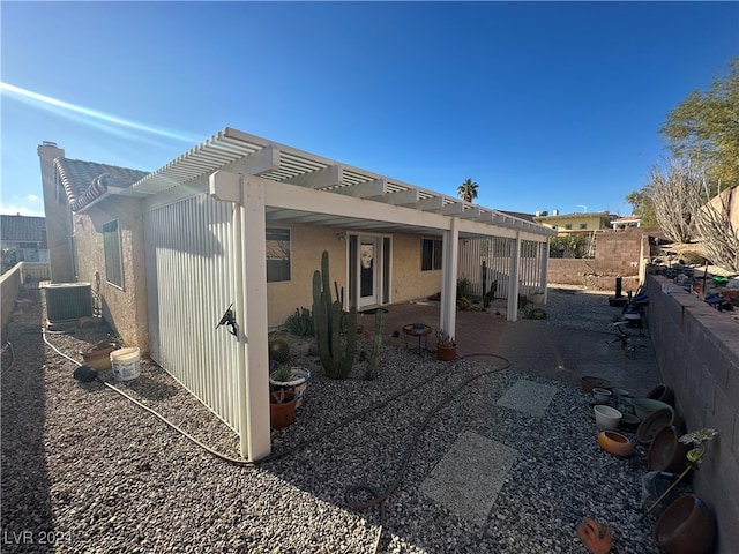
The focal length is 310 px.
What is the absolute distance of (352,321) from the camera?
4.46 meters

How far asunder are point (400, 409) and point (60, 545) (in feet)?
10.3

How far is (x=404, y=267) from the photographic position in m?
11.4

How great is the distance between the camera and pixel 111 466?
287cm

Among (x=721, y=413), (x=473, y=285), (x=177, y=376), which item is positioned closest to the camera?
(x=721, y=413)

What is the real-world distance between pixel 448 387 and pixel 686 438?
276cm

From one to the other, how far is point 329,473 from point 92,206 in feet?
23.3

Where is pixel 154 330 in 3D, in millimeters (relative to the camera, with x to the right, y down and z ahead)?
(-3721, 928, 5371)

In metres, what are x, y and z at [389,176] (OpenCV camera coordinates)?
(0.25, -1.24, 3.83)

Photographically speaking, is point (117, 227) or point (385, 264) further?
point (385, 264)

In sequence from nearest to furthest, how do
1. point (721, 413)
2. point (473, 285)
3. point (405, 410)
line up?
point (721, 413), point (405, 410), point (473, 285)

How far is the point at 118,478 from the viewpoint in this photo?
8.93 feet

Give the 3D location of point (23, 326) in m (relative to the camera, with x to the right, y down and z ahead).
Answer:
(-8.56, 1.21, 7.70)

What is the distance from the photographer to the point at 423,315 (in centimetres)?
959

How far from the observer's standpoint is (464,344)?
698cm

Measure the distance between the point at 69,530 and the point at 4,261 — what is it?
24.9 metres

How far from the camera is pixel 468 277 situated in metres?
13.8

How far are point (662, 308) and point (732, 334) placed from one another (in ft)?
13.7

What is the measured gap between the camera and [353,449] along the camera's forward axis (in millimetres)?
3193

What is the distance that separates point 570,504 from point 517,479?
0.40 m

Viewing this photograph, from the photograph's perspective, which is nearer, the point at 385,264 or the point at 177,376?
the point at 177,376

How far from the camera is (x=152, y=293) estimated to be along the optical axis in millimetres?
5242
